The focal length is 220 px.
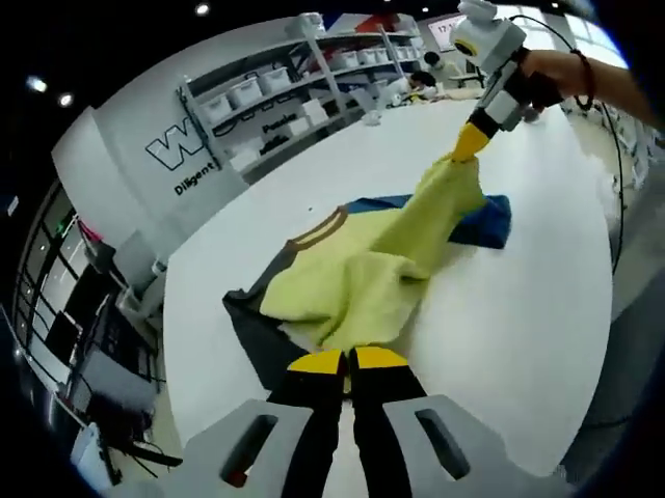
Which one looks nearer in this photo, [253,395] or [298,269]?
[253,395]

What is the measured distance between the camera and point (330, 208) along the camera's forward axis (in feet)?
1.548

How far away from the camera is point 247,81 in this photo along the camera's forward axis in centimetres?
153.2

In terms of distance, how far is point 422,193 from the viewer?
0.224m

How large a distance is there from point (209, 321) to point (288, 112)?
290.5 centimetres

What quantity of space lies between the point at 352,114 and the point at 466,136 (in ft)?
9.212

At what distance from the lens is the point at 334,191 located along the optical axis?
0.532m

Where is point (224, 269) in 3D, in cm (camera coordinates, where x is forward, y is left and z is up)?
(47.0, 26.4, -4.8)

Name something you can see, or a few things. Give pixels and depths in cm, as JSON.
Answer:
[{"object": "white table", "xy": [499, 333], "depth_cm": 16.3}]

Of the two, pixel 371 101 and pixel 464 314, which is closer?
pixel 464 314

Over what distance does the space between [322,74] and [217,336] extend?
8.739 feet

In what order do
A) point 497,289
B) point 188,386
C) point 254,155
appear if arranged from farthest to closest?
point 254,155
point 188,386
point 497,289

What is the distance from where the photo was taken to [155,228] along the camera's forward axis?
171.7 centimetres

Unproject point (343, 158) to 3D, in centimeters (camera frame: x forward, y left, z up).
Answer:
(71.1, -2.1, 31.0)

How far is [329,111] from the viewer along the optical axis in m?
2.432

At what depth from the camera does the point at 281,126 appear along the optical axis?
2485 millimetres

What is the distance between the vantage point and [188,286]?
49.4 cm

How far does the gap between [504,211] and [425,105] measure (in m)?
1.150
